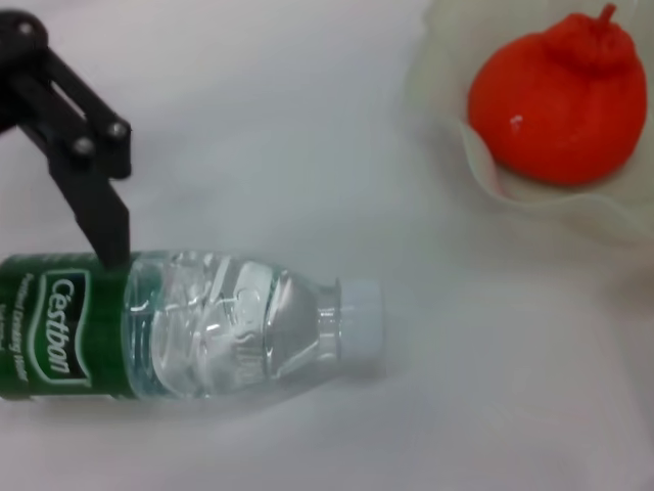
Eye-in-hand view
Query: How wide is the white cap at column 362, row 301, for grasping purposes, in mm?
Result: 17 millimetres
